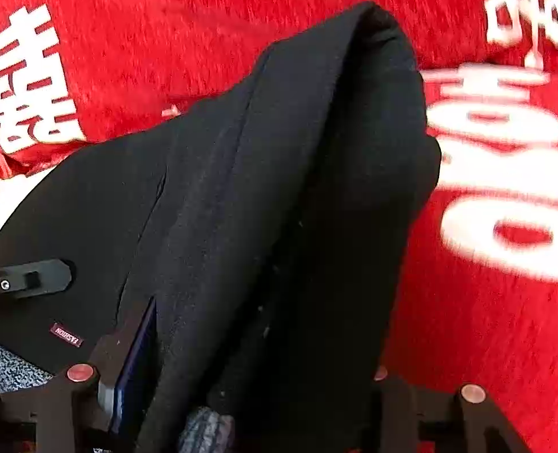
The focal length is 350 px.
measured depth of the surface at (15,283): 16cm
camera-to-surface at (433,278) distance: 20cm
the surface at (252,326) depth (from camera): 8cm
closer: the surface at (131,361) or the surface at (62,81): The surface at (131,361)
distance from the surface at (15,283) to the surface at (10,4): 66cm
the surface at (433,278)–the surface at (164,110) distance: 46cm
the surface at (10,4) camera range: 44cm
